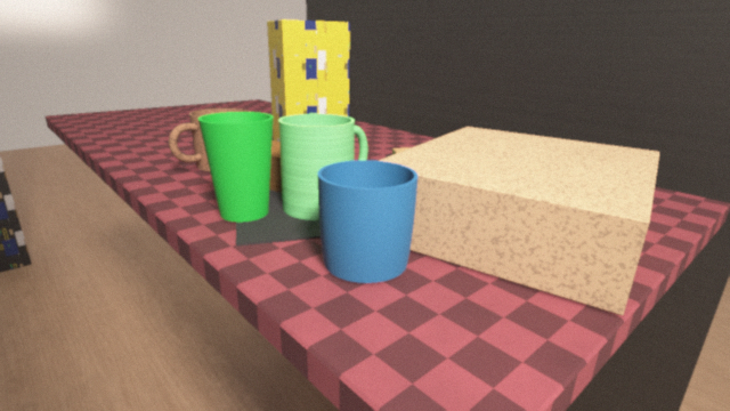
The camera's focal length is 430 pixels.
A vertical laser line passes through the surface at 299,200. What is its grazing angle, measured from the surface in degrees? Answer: 0
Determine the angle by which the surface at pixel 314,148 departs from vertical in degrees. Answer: 0
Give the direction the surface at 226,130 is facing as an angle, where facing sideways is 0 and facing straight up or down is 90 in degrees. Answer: 6
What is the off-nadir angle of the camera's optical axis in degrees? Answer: 69
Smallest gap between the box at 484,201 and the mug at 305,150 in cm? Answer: 5
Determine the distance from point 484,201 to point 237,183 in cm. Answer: 23
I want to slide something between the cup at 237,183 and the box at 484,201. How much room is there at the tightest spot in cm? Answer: 11
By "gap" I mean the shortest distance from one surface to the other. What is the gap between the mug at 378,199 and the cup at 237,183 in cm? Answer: 8
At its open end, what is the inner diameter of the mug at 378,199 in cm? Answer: 7
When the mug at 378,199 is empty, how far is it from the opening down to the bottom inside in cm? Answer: 7
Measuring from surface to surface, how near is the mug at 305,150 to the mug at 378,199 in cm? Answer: 3
